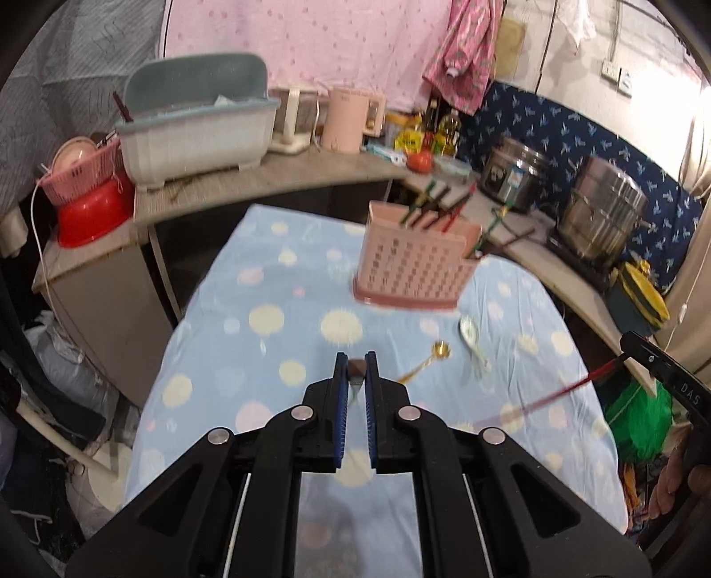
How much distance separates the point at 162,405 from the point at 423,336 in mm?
374

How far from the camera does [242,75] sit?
54.3 centimetres

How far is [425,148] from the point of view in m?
1.083

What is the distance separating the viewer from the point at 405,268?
1.298 feet

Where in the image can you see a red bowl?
[90, 213]

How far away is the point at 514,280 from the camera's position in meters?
0.556

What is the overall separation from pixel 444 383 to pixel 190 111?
681 millimetres

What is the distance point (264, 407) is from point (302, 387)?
5.4 centimetres

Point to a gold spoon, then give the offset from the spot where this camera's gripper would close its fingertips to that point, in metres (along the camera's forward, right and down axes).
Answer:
(429,363), offset (0.241, 0.105, 0.071)

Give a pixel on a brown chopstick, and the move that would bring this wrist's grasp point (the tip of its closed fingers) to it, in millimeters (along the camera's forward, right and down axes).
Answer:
(356, 367), offset (-10, 1, 1)

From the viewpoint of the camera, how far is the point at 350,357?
357mm

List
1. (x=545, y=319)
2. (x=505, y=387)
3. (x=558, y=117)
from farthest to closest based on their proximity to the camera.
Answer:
1. (x=558, y=117)
2. (x=545, y=319)
3. (x=505, y=387)

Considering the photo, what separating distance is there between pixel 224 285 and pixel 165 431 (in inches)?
9.50

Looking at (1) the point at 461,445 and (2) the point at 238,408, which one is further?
(2) the point at 238,408

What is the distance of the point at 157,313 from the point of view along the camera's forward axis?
0.601m

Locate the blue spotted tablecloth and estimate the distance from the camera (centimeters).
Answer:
[266, 355], 33.0 centimeters

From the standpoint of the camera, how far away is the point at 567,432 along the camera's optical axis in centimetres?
29.5

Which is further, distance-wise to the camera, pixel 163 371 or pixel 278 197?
pixel 278 197

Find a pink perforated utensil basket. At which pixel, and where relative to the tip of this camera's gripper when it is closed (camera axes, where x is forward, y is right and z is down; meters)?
[413, 271], offset (0.272, 0.086, -0.061)

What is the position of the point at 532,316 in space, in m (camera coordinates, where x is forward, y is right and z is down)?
(0.481, 0.365, 0.058)

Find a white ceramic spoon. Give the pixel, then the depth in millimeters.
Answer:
(470, 334), 422 millimeters

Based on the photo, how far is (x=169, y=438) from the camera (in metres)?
0.215

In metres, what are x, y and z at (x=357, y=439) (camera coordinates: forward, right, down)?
(0.275, 0.002, 0.169)
